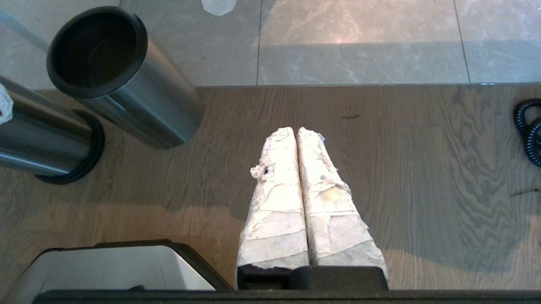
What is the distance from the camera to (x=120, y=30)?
59.5 cm

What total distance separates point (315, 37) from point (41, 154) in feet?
2.68

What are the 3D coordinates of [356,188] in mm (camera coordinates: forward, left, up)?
(726, -226, -96)

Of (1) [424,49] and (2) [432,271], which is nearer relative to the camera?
(2) [432,271]

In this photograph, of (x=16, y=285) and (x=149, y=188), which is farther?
(x=149, y=188)

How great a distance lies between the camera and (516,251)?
2.227ft

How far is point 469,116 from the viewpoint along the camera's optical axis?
75.8 centimetres

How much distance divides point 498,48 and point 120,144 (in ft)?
3.82

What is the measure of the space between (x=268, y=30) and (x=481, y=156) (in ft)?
2.38

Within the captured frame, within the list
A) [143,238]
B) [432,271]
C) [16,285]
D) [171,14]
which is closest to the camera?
[16,285]

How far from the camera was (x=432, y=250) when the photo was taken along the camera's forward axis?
67.9cm

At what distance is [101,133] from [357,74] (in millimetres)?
790

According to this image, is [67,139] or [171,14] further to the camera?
[171,14]

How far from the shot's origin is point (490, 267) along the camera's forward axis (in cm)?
67.1

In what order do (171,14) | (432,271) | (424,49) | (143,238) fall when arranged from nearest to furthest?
(432,271) → (143,238) → (424,49) → (171,14)

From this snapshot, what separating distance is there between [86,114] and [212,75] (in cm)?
39.4

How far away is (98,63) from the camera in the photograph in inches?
24.83

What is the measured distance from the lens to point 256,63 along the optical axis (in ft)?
2.83

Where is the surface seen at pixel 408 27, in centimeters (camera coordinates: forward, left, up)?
(85.6, -43.1, 39.6)

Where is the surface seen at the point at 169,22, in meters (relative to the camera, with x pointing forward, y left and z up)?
(0.934, 0.351, 0.449)

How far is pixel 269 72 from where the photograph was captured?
33.46 inches

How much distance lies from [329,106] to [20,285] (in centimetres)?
78.5

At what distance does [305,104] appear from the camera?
0.81 meters
